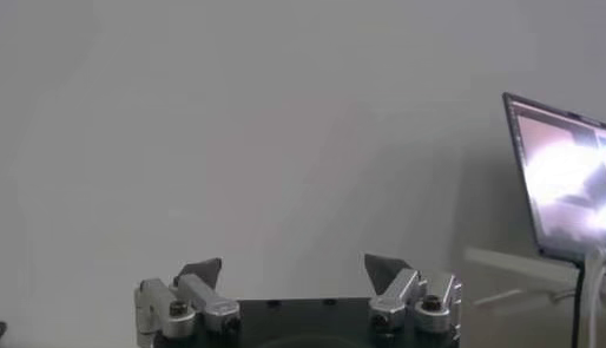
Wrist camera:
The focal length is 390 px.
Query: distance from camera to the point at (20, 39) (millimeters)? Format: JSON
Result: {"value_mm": 486}
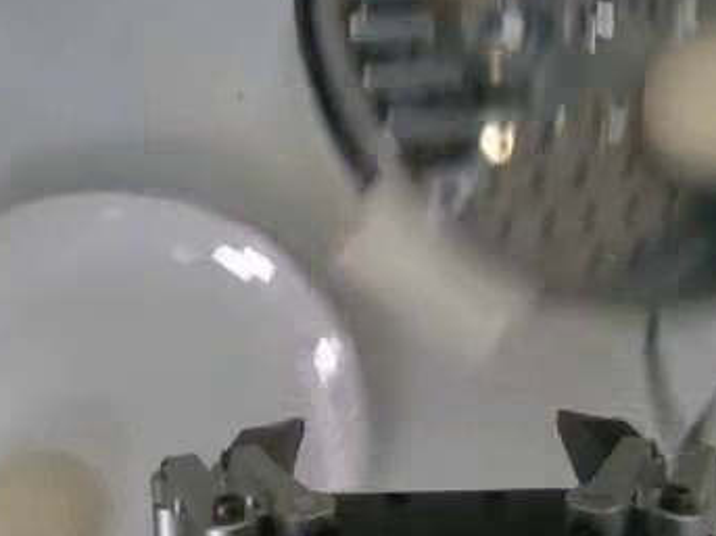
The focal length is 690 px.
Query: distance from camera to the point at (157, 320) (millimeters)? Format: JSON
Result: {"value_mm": 456}
